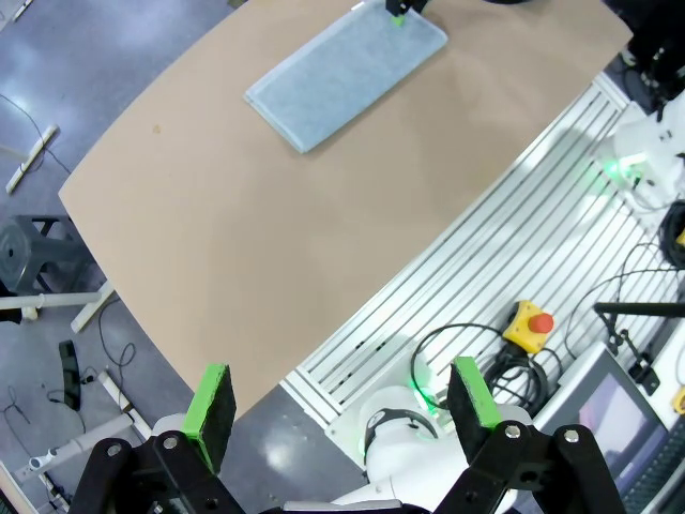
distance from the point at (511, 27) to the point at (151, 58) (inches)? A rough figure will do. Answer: That's roughly 69 in.
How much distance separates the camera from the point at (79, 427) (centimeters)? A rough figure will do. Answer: Approximately 155 cm.
